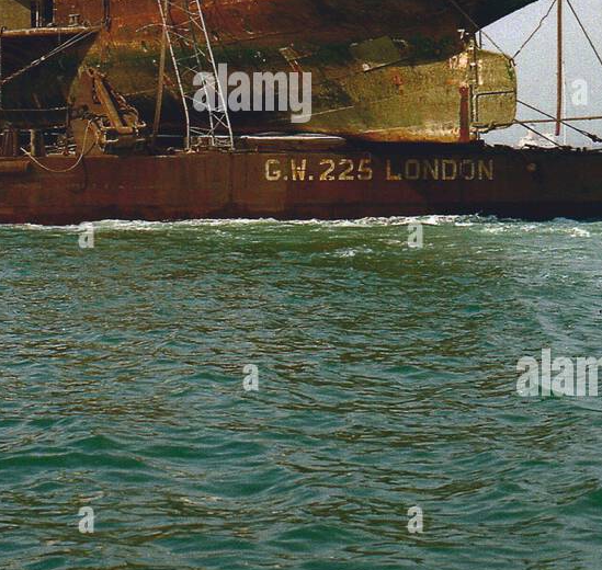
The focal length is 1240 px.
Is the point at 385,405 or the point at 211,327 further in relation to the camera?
the point at 211,327

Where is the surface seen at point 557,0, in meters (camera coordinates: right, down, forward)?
(7.41, -8.19, 35.27)

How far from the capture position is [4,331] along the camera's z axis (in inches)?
772

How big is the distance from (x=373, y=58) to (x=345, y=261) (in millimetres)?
10200

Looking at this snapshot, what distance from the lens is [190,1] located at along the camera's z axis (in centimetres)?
3773

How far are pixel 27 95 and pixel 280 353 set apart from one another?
101 ft

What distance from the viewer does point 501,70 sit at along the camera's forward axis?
36652 millimetres

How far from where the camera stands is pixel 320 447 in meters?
12.6

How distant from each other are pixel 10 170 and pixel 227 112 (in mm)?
6826

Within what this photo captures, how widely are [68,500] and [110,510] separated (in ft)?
1.61

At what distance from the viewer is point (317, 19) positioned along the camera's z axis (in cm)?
3528

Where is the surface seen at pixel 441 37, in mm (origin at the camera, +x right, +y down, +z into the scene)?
(4078, -7151, 35450)

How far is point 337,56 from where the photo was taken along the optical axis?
3629 cm

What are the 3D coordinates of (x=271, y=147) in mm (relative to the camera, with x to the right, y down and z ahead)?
(-870, -4054, 36268)

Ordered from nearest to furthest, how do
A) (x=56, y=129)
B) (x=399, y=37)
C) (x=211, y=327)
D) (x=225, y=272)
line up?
(x=211, y=327), (x=225, y=272), (x=399, y=37), (x=56, y=129)

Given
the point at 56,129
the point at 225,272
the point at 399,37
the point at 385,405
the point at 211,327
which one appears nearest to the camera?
the point at 385,405

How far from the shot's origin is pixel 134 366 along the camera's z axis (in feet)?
55.0

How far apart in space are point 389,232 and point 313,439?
68.3 ft

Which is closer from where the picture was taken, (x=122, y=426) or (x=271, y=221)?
(x=122, y=426)

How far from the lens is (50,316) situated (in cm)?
2101

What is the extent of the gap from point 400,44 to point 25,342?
20.0 metres

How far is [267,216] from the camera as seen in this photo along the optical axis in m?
35.5

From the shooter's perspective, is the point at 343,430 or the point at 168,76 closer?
the point at 343,430
